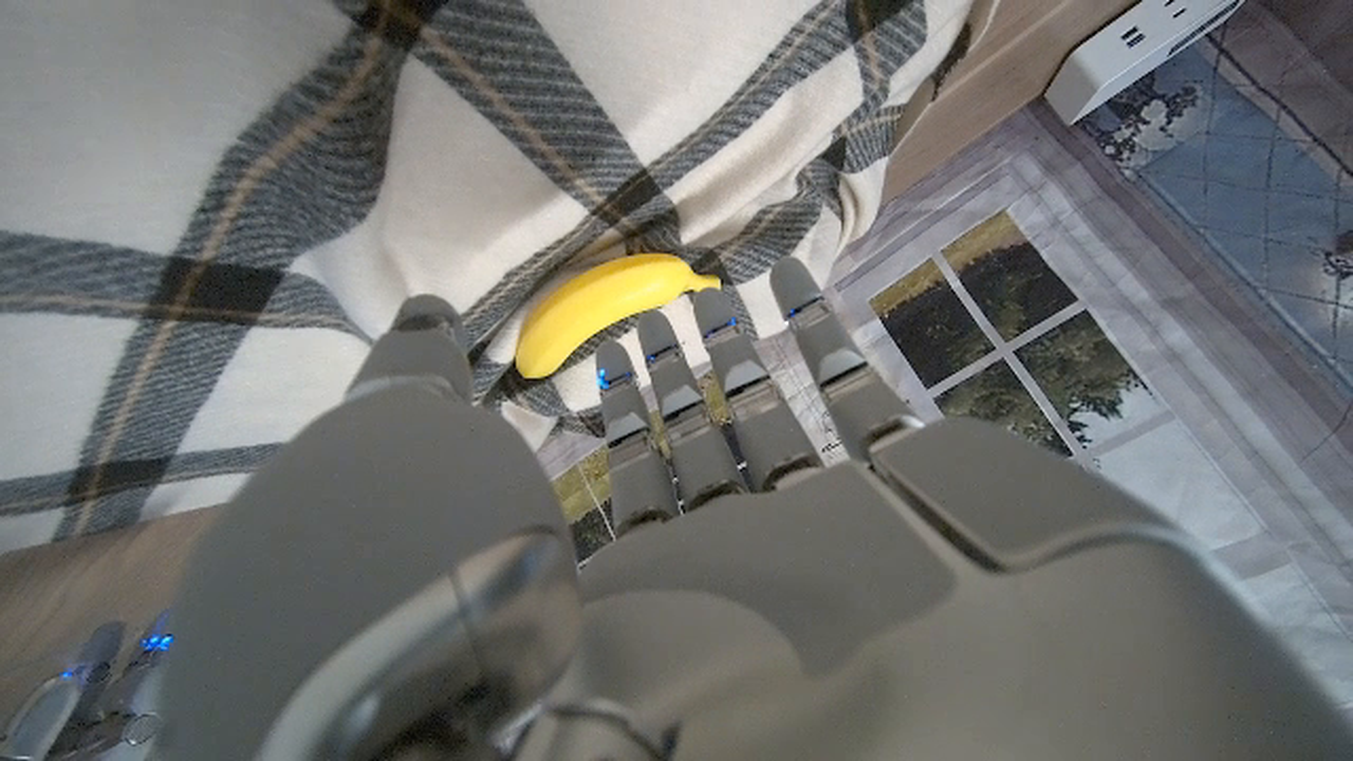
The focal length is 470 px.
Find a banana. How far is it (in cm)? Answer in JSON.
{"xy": [626, 286], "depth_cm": 30.6}
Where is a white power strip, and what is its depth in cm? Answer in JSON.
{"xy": [1087, 72], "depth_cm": 44.7}
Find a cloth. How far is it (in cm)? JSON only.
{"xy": [288, 161], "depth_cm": 16.2}
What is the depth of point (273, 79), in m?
0.14
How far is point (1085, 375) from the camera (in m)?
0.49
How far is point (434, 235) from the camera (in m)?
0.23
